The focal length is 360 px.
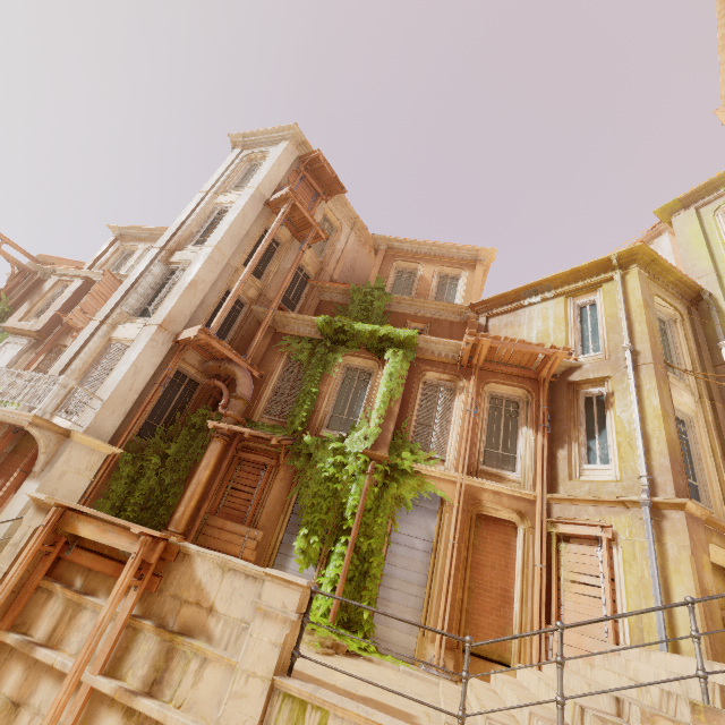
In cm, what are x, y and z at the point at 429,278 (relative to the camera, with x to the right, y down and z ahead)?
(341, -427, 1833)

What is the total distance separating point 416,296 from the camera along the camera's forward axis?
17.7 metres

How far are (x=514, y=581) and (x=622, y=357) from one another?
7260mm

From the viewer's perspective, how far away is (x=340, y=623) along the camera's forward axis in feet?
28.5

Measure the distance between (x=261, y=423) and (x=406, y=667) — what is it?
7.28 metres

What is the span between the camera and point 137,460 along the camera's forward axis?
10.6m

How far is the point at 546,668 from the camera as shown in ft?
23.0

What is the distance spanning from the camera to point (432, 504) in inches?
415

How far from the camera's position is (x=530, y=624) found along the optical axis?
877 cm

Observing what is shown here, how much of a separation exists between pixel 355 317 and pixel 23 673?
561 inches

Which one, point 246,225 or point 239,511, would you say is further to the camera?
point 246,225

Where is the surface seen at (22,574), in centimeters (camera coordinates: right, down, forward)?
(-498, 311, 530)

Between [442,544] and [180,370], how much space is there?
10.1m

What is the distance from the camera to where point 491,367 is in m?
12.5

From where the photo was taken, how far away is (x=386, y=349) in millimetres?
12977

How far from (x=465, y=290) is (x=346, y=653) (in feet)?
48.9

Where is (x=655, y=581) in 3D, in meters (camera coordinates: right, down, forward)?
(6.05, 4.53, 7.48)

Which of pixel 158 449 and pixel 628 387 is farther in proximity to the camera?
pixel 158 449

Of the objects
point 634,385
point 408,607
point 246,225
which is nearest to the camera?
point 408,607

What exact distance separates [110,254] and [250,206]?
12885 mm

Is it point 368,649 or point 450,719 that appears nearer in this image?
point 450,719

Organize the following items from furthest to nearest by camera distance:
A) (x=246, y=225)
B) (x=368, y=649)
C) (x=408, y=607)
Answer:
(x=246, y=225) → (x=408, y=607) → (x=368, y=649)

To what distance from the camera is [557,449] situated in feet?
35.7
